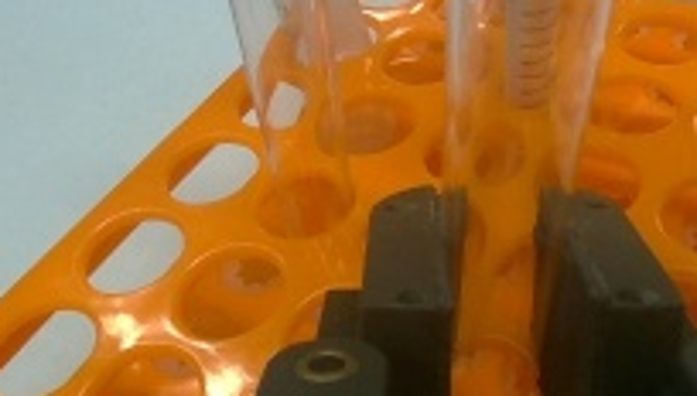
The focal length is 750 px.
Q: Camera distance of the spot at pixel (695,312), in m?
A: ~0.103m.
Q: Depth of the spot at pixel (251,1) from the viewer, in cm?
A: ~11.2cm.
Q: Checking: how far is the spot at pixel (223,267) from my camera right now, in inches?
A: ~5.1in.
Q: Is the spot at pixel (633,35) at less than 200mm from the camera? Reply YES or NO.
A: YES.
